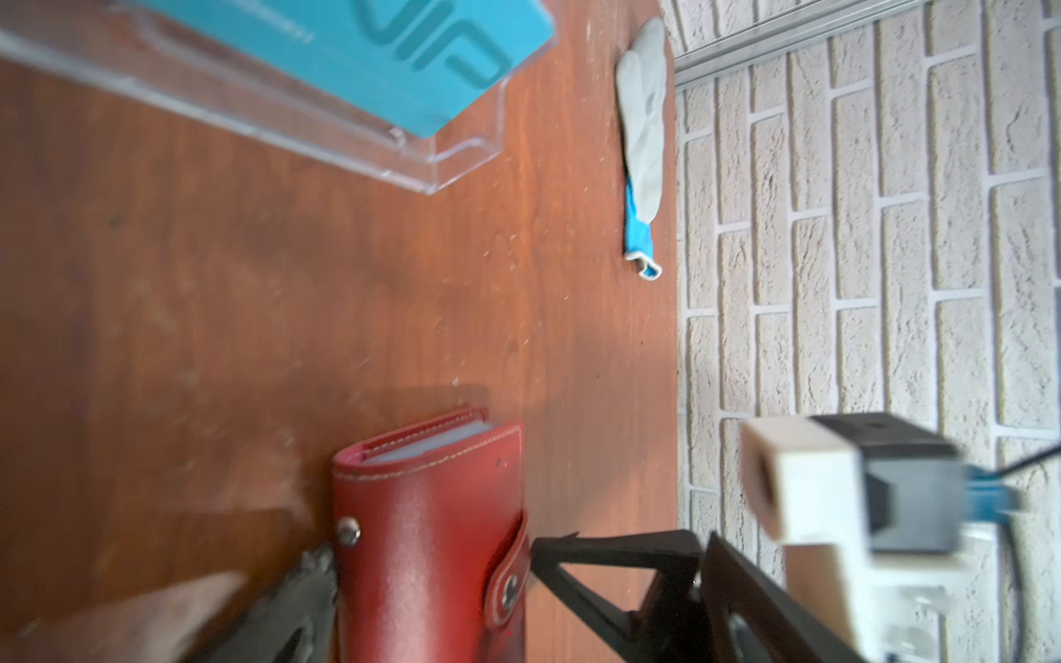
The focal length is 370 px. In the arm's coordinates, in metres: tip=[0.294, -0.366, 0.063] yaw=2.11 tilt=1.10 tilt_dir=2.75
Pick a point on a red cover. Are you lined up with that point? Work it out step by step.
Red cover: at (432, 562)
Spot straight below the gripper: (450, 540)
Gap right in the image ≈ -0.006 m
Gap up in the image ≈ -0.004 m
Image right, in the arm's axes = (cos(yaw), sin(yaw)) = (cos(2.11), sin(2.11)) = (-0.513, 0.858)
Image up, in the arm's axes = (-sin(yaw), cos(yaw)) = (-0.858, -0.513)
Move = gap right * image right + gap up * image up = -0.006 * (-0.513, 0.858) + (-0.004) * (-0.858, -0.513) = (0.007, -0.003) m
Goal = tip + move = (0.294, -0.366) + (0.007, -0.003) = (0.301, -0.369) m
Length of the move = sqrt(0.007^2 + (-0.003)^2) = 0.008 m
Lined up (within 0.02 m)? 0.008 < 0.02, so yes
